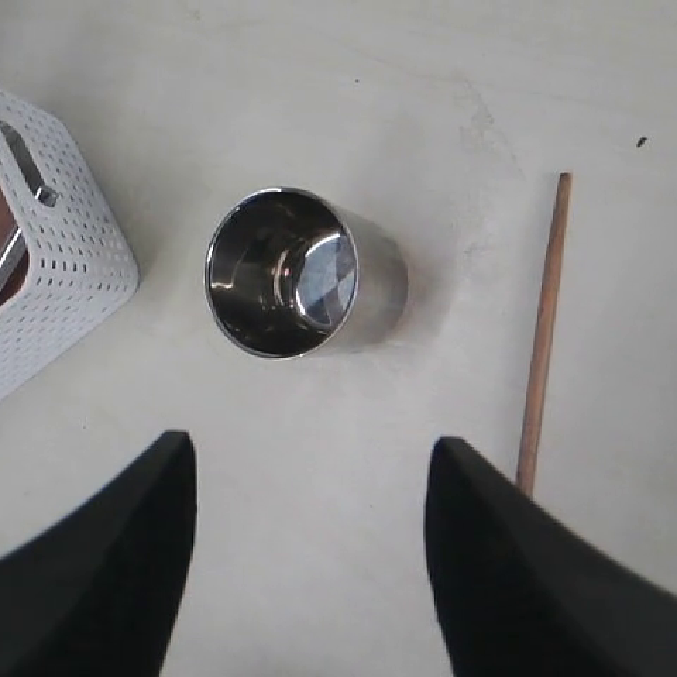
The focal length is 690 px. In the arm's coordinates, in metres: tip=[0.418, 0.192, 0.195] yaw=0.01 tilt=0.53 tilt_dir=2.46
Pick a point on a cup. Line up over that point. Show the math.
Cup: pixel (282, 272)
Going straight down, the gripper lands at: (478, 377)
Error right in the picture: about -0.086 m
Error up in the picture: about 0.045 m
Picture right, in the arm's axes = (cos(yaw), sin(yaw)) = (cos(0.01), sin(0.01)) = (1.000, 0.010)
Picture up, in the arm's axes = (-sin(yaw), cos(yaw)) = (-0.010, 1.000)
Move = error right * picture right + error up * picture up = -0.086 * (1.000, 0.010) + 0.045 * (-0.010, 1.000) = (-0.086, 0.044) m
Target = tip + move = (0.418, 0.192) + (-0.086, 0.044) = (0.332, 0.236) m
Distance to move = sqrt((-0.086)^2 + 0.044^2) = 0.097 m
Already lined up (within 0.02 m)? 0.097 >= 0.02, so no
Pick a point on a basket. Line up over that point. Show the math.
Basket: pixel (55, 270)
Going straight down, the gripper lands at: (478, 377)
Error right in the picture: about -0.193 m
Error up in the picture: about 0.044 m
Picture right, in the arm's axes = (cos(yaw), sin(yaw)) = (cos(0.01), sin(0.01)) = (1.000, 0.010)
Picture up, in the arm's axes = (-sin(yaw), cos(yaw)) = (-0.010, 1.000)
Move = error right * picture right + error up * picture up = -0.193 * (1.000, 0.010) + 0.044 * (-0.010, 1.000) = (-0.193, 0.042) m
Target = tip + move = (0.418, 0.192) + (-0.193, 0.042) = (0.225, 0.234) m
Distance to move = sqrt((-0.193)^2 + 0.042^2) = 0.198 m
Already lined up (within 0.02 m)? 0.198 >= 0.02, so no
